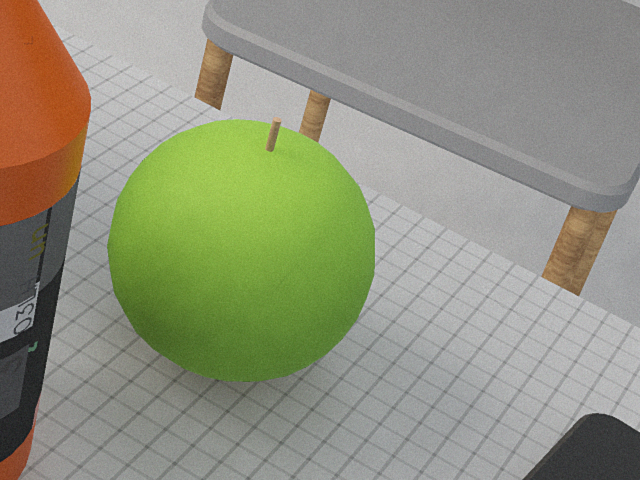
<question>Is distance camera to point (x=72, y=269) smaller than 30 centimeters?</question>
<answer>No</answer>
<question>Quick one: depth of point (x=312, y=318) (cm)? Roughly is fine.</question>
<answer>Approximately 41 centimeters</answer>
<question>What's the camera depth reading for point (x=315, y=50) (cm)? Roughly is fine.</question>
<answer>Approximately 136 centimeters</answer>
<question>Depth to point (x=231, y=372), please. I need it in cm. Roughly is fine.</question>
<answer>Approximately 41 centimeters</answer>
<question>How far is point (x=72, y=269) away from point (x=545, y=156) (cm)? Roughly is fine.</question>
<answer>Approximately 89 centimeters</answer>
<question>Point (x=632, y=474) is how far from the camera (cm)? Roughly is fine.</question>
<answer>Approximately 44 centimeters</answer>
<question>In three-dimensional space, how far apart are point (x=367, y=149) and point (x=632, y=474) (cm)? Roughly is fine.</question>
<answer>Approximately 170 centimeters</answer>
